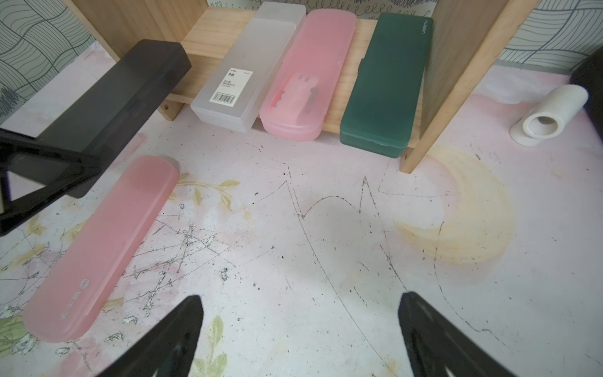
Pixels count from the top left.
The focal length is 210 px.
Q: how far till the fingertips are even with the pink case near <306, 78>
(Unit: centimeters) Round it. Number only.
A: 22
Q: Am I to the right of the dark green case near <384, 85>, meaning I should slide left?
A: No
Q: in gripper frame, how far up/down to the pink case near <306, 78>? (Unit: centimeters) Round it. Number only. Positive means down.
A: -8
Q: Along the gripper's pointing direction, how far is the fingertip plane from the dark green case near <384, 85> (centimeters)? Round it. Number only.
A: 19
